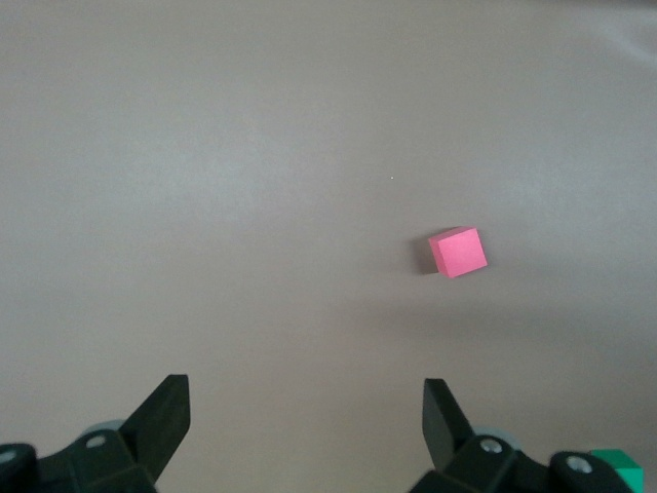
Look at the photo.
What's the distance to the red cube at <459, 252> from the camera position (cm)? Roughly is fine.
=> 59cm.
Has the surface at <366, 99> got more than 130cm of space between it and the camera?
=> Nope.
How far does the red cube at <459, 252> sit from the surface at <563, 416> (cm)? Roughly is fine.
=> 36cm.
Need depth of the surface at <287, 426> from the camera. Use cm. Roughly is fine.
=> 68cm.
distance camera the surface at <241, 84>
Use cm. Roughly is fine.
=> 62cm.
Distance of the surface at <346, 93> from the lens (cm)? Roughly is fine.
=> 62cm.
